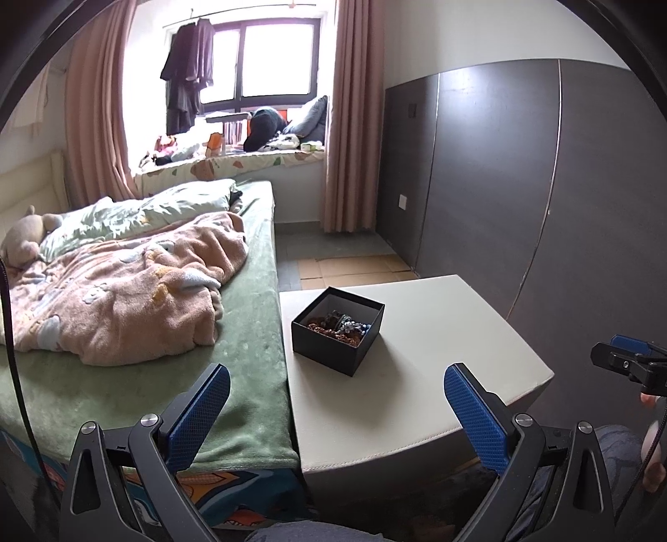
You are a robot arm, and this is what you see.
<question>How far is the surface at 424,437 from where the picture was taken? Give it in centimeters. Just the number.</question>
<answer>26.6</answer>
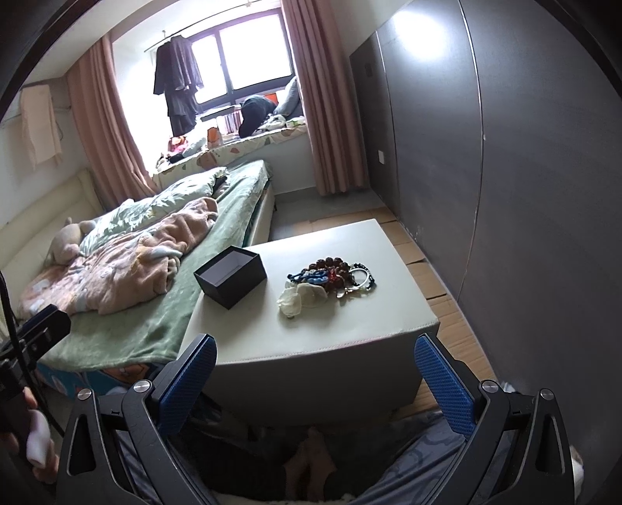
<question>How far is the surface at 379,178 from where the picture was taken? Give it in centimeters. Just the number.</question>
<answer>166.3</answer>
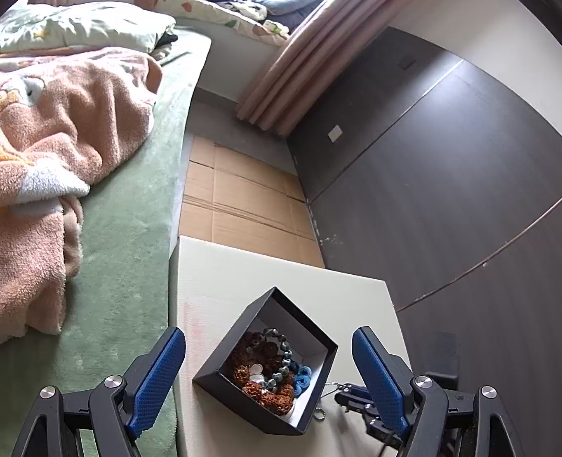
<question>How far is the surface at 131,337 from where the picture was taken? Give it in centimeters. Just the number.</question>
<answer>19.0</answer>
